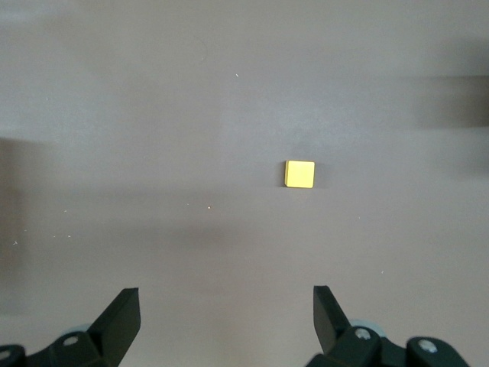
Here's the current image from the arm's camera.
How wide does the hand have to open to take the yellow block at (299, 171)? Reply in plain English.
The span of the yellow block at (299, 171) from edge to edge is 2.1 inches.
